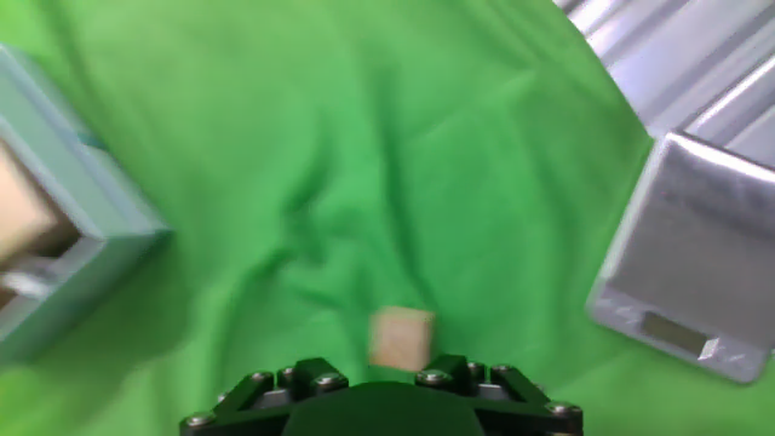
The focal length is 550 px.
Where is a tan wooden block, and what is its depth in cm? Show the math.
Position in the image: (402, 326)
Endpoints: (398, 368), (404, 308)
Size in the image = sqrt((404 - 398)^2 + (368 - 308)^2) = 60 px
Actual size: about 3.6 cm
Distance = focal length * actual size / size in the image = 550 * 3.6 / 60 = 33.0 cm
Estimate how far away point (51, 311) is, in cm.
33.3
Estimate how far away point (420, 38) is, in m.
0.349
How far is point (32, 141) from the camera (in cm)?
30.5
